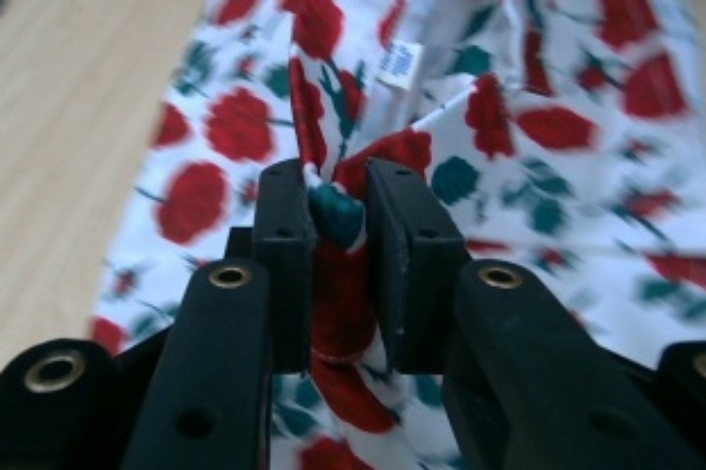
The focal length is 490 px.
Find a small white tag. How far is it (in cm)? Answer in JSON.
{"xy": [402, 57], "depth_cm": 17.9}
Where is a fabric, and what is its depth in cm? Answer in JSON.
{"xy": [477, 55], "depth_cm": 19.7}
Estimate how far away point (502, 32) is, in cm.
19.8
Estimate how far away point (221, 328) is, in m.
0.064
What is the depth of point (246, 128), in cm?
23.5
